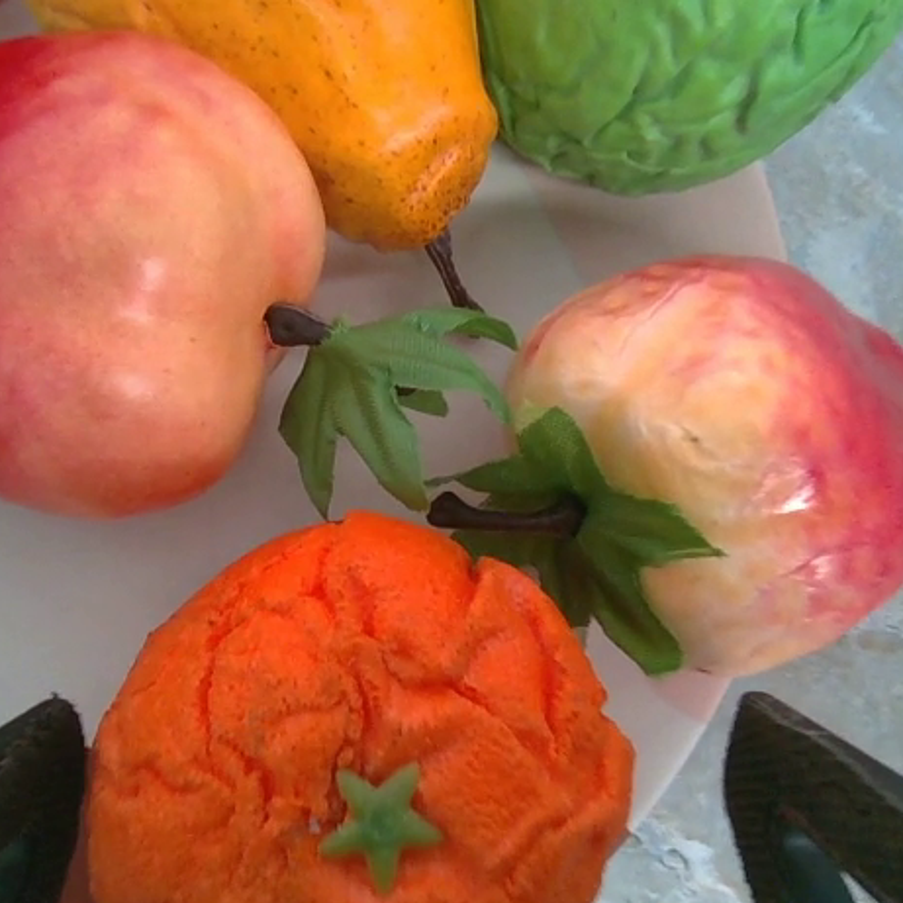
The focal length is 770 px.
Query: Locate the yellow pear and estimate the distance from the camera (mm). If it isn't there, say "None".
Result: <339, 98>, 103 millimeters
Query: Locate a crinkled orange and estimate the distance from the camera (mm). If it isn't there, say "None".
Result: <359, 745>, 71 millimeters
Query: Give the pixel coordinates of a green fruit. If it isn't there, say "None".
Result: <672, 79>
